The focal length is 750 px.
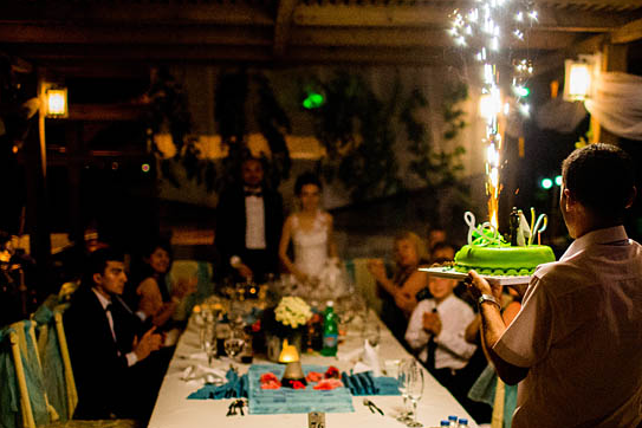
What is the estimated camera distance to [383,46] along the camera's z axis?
6.90 m

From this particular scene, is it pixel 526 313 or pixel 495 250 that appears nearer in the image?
pixel 526 313

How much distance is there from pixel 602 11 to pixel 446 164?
9.97 feet

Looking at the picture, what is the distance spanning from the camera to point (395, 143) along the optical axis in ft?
27.8

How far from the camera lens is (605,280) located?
1.96 meters

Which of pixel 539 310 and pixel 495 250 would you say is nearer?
pixel 539 310

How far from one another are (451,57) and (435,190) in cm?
508

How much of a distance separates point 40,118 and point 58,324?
477 centimetres

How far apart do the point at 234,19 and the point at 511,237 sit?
3552 mm

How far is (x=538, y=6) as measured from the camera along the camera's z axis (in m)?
5.65

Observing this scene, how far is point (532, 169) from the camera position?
28.0 feet

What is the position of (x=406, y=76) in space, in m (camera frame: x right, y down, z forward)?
(0.96, -1.55, 8.36)

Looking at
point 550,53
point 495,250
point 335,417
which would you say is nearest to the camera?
point 495,250

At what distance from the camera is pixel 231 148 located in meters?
8.38

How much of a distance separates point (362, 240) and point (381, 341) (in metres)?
3.72

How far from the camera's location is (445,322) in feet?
16.4

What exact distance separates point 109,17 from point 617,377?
15.7ft

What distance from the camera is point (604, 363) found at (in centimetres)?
197

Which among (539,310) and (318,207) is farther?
(318,207)

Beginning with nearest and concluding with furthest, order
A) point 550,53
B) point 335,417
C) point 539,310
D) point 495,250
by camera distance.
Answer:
point 539,310
point 495,250
point 335,417
point 550,53

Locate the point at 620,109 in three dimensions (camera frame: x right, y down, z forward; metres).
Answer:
(2.27, -0.79, 5.53)

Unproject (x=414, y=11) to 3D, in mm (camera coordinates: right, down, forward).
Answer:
(736, -1590, 5849)

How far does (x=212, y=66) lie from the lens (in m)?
8.22
